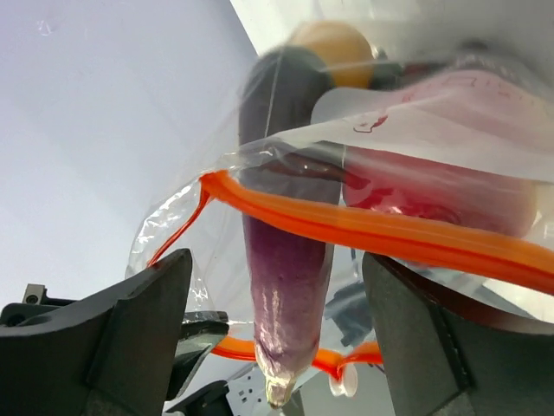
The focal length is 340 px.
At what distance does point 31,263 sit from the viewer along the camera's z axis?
2.116 ft

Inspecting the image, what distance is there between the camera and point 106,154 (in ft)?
2.040

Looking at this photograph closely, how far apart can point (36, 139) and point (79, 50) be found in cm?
16.8

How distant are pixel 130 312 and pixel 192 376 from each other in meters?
0.138

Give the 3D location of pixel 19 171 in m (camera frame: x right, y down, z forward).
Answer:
(-0.457, -0.071, 0.587)

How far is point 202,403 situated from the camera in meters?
0.488

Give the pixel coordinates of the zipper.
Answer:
(381, 232)

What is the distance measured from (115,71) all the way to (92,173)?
0.189 meters

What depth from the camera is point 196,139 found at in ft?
2.176

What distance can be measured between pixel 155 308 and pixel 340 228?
0.209ft

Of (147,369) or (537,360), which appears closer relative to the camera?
(537,360)

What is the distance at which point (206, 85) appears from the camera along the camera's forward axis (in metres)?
0.636

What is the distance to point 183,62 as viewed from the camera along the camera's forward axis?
612mm

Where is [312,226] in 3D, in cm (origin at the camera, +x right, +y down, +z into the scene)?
(1.1, 0.5, 11.2)

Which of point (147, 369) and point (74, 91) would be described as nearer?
point (147, 369)

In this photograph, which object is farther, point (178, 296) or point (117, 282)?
point (117, 282)

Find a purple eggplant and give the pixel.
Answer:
[286,286]

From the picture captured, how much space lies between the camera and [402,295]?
103 mm

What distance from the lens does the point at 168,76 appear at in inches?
24.07
